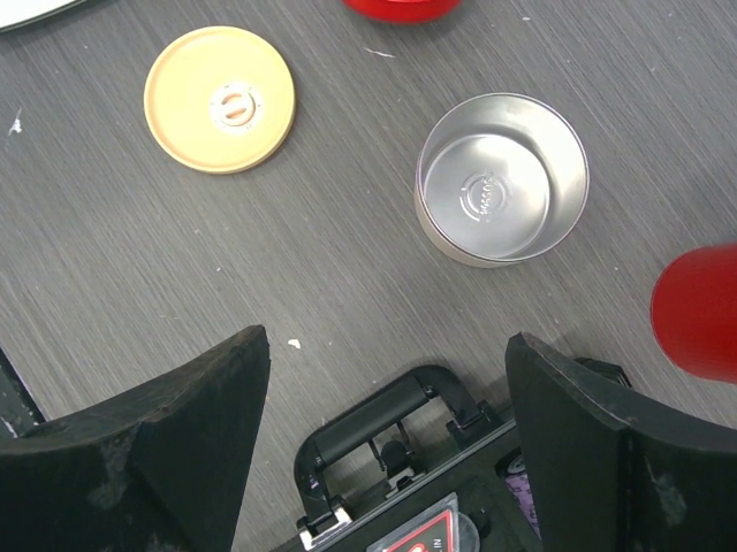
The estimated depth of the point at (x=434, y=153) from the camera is 371 millimeters.
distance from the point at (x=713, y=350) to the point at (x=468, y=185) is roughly 206 millimeters
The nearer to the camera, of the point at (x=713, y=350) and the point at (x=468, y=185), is the point at (x=713, y=350).
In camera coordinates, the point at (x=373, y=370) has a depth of 385 millimeters.
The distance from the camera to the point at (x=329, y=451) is 358 millimeters.
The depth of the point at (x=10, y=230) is 402 millimeters.
